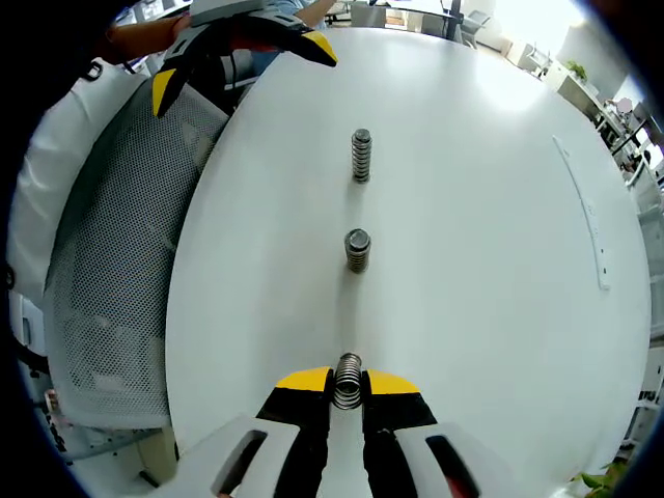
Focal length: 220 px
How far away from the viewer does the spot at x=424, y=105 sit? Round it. Approximately 9 inches.
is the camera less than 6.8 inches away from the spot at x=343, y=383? Yes.
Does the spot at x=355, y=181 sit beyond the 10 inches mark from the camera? No.
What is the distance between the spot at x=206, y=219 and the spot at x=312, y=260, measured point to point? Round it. Approximately 5 inches.
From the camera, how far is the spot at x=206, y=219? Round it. Approximately 8 inches.
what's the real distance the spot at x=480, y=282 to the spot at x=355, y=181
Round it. Approximately 6 inches.
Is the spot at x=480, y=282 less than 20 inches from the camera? Yes.
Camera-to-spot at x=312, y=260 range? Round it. Approximately 7 inches.
